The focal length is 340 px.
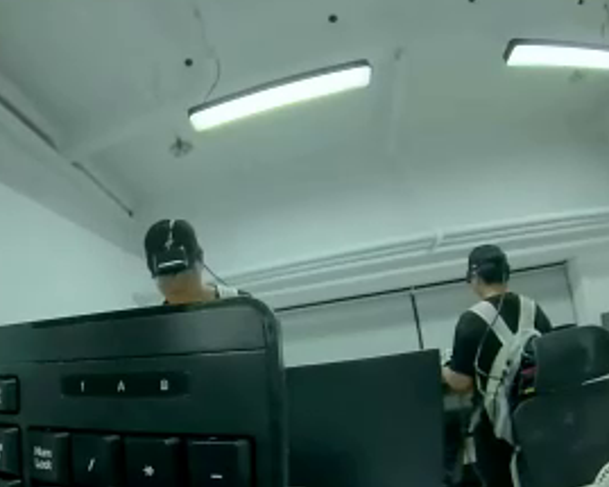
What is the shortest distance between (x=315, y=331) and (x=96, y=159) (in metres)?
2.891

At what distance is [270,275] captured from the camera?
3.153 m

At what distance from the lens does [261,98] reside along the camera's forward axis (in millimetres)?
2238

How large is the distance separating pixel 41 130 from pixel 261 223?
222.9cm

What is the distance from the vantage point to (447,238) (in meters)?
3.113

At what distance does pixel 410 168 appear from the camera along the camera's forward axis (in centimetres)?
356.6

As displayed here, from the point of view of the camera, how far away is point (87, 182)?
286.6 centimetres

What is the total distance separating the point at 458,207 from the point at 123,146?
3.194 metres

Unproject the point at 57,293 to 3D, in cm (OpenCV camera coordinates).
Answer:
(-157.5, 26.9, 180.9)

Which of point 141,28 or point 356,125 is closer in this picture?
point 141,28

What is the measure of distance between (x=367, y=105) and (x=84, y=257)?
9.152ft

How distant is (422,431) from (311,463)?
168 mm

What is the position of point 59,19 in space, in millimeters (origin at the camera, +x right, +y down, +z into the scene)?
(-1431, -1617, 1776)

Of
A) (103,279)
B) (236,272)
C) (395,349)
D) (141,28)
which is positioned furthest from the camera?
(395,349)

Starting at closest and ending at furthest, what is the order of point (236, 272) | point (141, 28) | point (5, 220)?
point (5, 220) → point (141, 28) → point (236, 272)

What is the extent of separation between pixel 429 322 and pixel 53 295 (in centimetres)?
339.6

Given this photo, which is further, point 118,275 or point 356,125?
point 356,125

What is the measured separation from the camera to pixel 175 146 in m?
2.552

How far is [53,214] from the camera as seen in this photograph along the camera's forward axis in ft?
6.663

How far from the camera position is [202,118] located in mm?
2246

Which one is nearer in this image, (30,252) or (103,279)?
(30,252)

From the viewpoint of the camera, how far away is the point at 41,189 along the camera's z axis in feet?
7.308

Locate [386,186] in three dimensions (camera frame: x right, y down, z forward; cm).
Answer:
(78.9, -54.7, 354.2)
